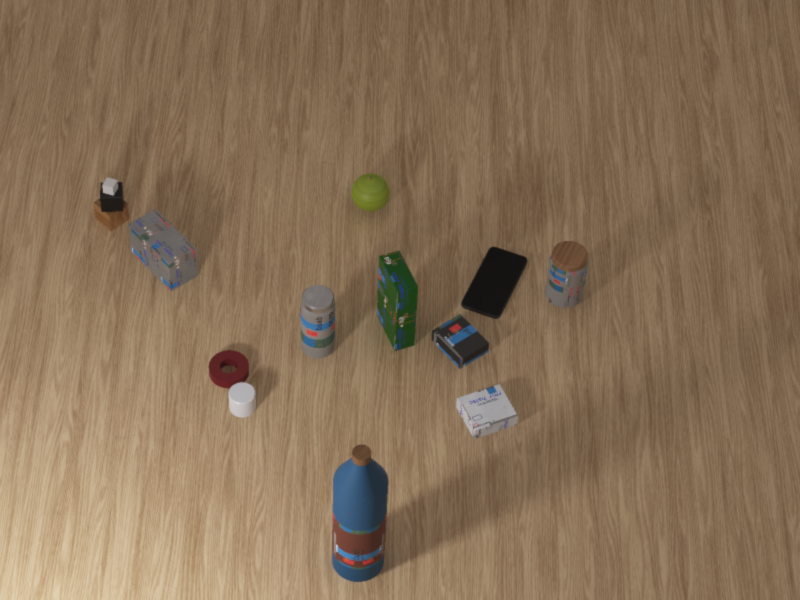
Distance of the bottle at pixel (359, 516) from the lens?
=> 3.24 m
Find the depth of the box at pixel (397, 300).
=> 3.59 m
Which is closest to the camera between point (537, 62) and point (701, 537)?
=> point (701, 537)
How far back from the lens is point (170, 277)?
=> 3.74 m
